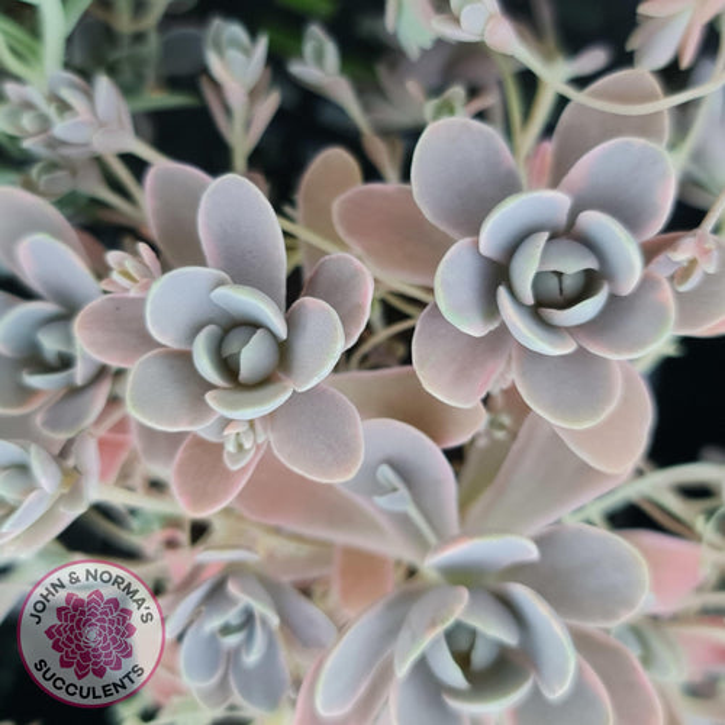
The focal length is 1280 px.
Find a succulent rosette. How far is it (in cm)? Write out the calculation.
Position in the image: (534, 263)
Edges: (482, 123), (609, 469)
Size in the image = √((609 − 482)² + (469 − 123)²) = 369 px
True size ≈ 6.3 cm
Distance from the camera = focal length × true size / size in the image = 1280 × 6.3 / 369 = 21.9 cm
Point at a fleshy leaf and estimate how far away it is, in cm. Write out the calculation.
Position in the image: (586, 574)
Edges: (521, 564), (645, 595)
Size in the image = √((645 − 521)² + (595 − 564)²) = 128 px
True size ≈ 2.4 cm
Distance from the camera = focal length × true size / size in the image = 1280 × 2.4 / 128 = 24.0 cm
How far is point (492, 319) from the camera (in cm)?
22.1
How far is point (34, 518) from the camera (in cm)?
22.8
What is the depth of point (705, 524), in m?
0.27
